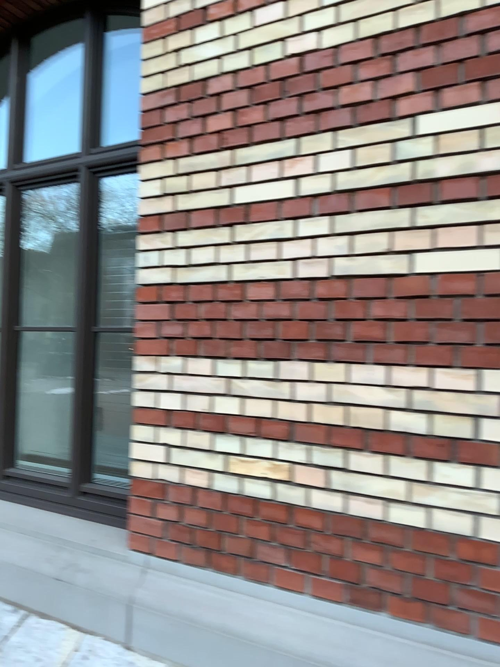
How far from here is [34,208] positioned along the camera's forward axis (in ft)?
9.29

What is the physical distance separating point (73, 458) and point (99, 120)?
1.70 m

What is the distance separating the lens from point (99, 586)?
2.14m

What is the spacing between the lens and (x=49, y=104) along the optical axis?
3141 mm

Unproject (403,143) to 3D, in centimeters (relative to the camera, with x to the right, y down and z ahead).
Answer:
(48, -57, 173)

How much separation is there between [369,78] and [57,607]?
233 centimetres

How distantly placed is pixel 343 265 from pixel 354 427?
52cm

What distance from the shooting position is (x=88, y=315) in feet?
8.77

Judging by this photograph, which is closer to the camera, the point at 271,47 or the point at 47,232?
the point at 271,47

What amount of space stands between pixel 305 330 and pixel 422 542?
741mm

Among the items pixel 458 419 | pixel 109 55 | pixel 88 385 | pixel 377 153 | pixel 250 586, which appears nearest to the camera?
pixel 458 419

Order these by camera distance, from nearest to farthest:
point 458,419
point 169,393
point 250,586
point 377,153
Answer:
1. point 458,419
2. point 377,153
3. point 250,586
4. point 169,393

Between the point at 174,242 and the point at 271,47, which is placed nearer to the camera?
the point at 271,47

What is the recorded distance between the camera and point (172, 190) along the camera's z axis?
7.15ft

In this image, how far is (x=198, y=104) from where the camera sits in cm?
212

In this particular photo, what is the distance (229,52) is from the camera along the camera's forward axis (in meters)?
2.03

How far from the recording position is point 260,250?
1956 mm

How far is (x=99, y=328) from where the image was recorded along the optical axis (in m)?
2.74

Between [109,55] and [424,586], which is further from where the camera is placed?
[109,55]

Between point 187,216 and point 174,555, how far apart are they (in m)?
1.28

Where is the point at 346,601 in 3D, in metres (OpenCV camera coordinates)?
(0.31, 0.89, 1.78)

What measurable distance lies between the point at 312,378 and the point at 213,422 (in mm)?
429

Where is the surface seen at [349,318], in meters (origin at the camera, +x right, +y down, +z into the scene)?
(0.32, -0.03, 1.79)
